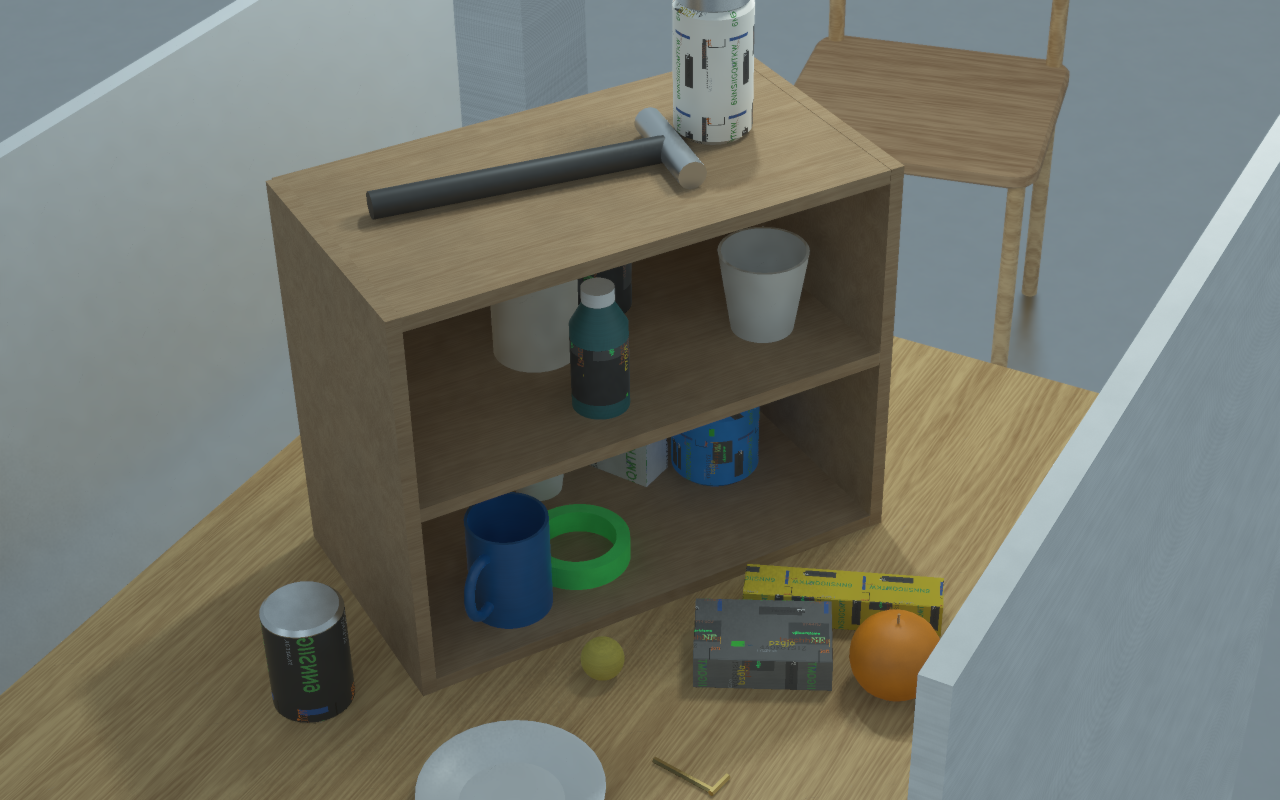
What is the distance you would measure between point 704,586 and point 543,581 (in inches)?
6.60

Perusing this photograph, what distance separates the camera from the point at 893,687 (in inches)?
72.22

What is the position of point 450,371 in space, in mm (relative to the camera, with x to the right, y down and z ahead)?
(-176, -27, 1943)

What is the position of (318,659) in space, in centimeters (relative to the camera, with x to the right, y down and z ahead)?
(-28.0, 22.6, 181.7)

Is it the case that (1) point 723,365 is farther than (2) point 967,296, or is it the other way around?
(2) point 967,296

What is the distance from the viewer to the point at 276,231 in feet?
6.112

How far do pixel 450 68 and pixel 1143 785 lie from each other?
118.3 centimetres

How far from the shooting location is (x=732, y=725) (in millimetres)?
1852

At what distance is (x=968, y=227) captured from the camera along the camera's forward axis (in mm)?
4017

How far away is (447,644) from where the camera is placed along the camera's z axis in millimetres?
1924

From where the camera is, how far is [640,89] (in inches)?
77.95

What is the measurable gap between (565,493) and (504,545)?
0.760 feet

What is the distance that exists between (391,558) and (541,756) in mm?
219

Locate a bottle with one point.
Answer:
(599,353)

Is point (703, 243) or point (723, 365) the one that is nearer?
point (723, 365)

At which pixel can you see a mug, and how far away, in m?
(507, 568), 1.898 m

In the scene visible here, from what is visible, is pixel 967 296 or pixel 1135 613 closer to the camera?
pixel 1135 613

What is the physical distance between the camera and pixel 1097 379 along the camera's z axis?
359.3cm

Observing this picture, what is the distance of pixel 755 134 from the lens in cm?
190.3
